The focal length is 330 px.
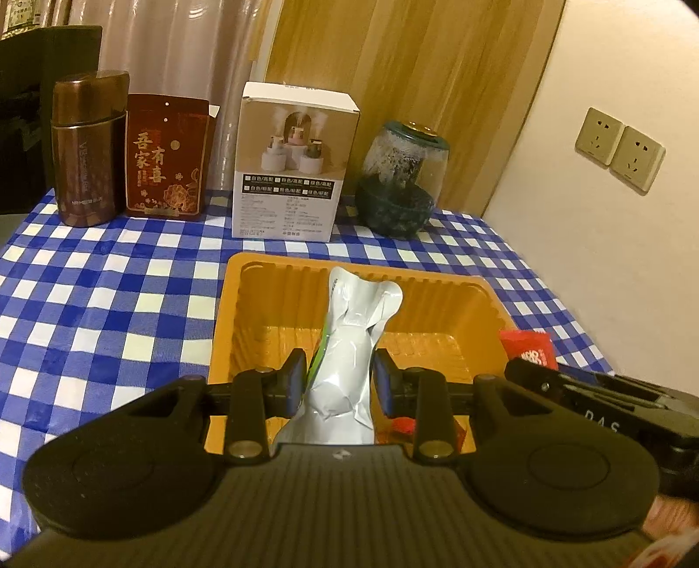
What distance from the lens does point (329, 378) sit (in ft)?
0.445

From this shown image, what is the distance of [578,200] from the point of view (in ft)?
1.494

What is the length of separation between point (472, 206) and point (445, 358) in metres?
0.454

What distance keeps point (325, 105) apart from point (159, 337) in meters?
0.294

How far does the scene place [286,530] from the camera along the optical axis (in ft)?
0.130

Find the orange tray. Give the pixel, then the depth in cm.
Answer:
(227, 315), 22.4 cm

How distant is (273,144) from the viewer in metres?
0.341

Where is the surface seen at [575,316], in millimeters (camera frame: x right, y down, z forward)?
(414, 72, 463)

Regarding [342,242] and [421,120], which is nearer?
[342,242]

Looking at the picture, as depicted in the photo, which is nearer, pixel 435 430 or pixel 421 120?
pixel 435 430

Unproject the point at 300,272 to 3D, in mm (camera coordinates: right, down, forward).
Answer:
(-37, -3, 292)

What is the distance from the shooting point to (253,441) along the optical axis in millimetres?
63

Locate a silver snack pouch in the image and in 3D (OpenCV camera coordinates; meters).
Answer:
(350, 350), at (0.004, 0.034, 0.147)

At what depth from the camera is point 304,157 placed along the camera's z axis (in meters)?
0.359

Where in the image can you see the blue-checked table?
(109, 284)

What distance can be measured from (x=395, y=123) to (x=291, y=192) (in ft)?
0.630

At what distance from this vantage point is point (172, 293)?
0.996 ft

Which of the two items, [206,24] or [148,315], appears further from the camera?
[206,24]

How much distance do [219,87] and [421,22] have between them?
0.956 metres

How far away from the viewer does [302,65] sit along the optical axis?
401 mm
